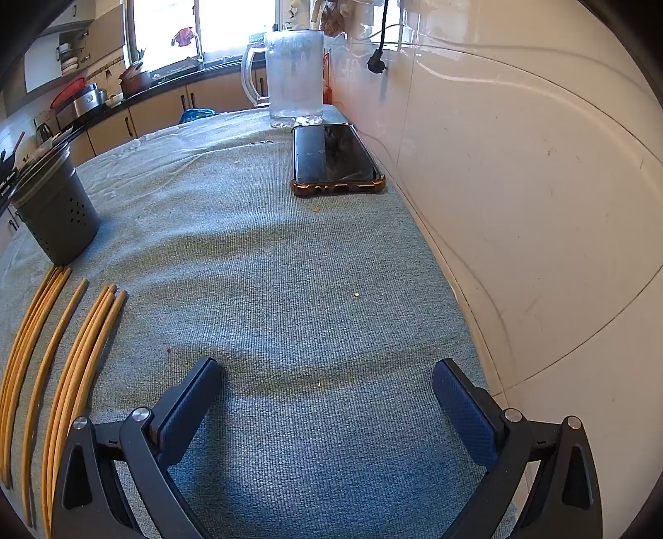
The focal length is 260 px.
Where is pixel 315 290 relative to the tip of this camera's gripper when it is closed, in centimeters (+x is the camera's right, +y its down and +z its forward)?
(-0.8, -3.4, 1.4)

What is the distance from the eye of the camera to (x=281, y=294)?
141 mm

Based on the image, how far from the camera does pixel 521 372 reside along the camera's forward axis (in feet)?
0.679

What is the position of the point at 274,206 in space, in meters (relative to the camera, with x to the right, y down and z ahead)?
(-0.041, -0.063, 0.190)

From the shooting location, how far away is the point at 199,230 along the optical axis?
0.172 meters

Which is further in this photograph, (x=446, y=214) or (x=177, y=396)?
(x=446, y=214)

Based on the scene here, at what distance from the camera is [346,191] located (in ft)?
0.671

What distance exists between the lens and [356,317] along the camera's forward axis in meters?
0.133

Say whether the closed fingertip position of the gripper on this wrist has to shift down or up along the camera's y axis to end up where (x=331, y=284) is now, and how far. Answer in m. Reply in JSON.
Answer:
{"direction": "up", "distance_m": 0.038}

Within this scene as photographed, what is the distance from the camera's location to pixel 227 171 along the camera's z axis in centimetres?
22.8

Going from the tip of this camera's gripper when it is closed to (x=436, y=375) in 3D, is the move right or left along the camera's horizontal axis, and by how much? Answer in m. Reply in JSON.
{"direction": "right", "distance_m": 0.049}

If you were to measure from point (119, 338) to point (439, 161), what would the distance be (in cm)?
41.7

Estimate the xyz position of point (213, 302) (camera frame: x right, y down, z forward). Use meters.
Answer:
(-0.065, 0.009, 0.136)

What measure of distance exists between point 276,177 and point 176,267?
0.124m

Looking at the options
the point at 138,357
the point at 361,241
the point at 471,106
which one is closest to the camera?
the point at 138,357

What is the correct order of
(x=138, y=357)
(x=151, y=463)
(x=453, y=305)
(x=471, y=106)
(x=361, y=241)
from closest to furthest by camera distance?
(x=151, y=463) < (x=138, y=357) < (x=453, y=305) < (x=361, y=241) < (x=471, y=106)

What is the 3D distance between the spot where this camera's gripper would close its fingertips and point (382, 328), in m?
0.031

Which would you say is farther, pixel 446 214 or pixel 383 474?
pixel 446 214

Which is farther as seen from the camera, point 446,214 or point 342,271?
point 446,214

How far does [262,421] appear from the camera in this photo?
99 millimetres

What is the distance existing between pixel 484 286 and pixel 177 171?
15.40 inches

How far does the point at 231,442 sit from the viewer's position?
91 mm

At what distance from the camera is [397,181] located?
0.472 m

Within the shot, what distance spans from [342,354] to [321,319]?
0.022m

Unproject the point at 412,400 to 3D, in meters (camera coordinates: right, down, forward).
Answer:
(0.040, 0.053, 0.106)

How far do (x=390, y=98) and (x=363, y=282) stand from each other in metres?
0.468

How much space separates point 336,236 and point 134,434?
0.517ft
